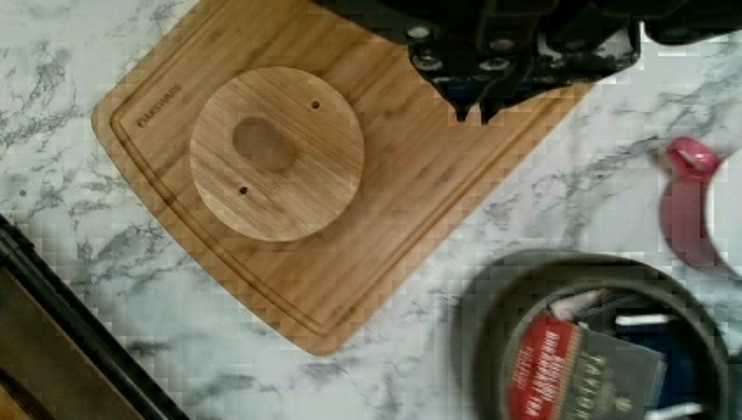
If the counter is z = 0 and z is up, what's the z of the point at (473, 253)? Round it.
0 inches
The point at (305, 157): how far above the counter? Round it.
2 inches
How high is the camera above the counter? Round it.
19 inches
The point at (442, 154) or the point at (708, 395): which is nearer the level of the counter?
the point at (442, 154)
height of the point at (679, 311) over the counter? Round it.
5 inches
